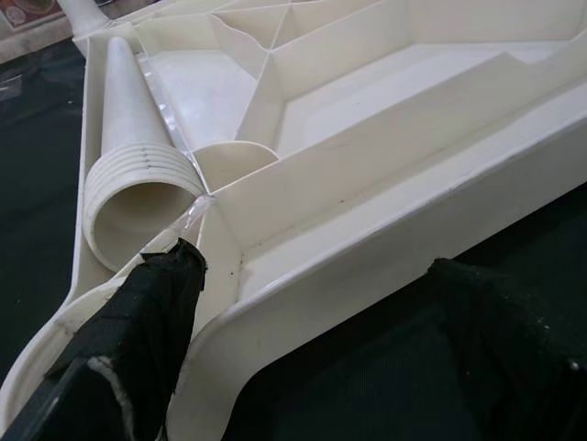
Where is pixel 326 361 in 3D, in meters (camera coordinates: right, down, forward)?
(0.009, 0.042, 0.113)

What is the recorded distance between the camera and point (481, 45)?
218 mm

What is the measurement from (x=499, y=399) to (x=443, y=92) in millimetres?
104

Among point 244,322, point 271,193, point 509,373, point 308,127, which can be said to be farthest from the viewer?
point 308,127

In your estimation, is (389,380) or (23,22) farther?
(23,22)

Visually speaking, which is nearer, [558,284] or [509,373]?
[509,373]

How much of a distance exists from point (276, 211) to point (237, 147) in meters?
0.029

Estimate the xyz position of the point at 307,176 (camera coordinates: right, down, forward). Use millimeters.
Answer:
(4, -16, 133)

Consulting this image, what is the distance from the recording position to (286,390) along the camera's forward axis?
11.0 cm

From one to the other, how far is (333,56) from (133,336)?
0.680ft

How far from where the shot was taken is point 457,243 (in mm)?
116

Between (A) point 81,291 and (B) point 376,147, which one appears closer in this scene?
(A) point 81,291

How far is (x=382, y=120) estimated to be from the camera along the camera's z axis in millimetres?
133

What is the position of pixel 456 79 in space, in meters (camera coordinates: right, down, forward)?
(0.058, -0.052, 0.135)

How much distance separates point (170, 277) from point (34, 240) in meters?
0.178

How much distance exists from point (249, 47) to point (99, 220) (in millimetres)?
172

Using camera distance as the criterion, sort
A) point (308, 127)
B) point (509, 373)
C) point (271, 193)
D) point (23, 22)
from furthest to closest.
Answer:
point (23, 22) → point (308, 127) → point (271, 193) → point (509, 373)

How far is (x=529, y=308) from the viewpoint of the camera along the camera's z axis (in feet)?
0.223

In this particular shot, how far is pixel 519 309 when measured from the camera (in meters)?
0.068

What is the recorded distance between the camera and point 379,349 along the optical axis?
4.37 inches

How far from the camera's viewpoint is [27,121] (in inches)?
14.39

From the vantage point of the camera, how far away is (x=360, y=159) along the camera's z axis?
13.8 cm

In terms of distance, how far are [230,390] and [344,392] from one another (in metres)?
0.032
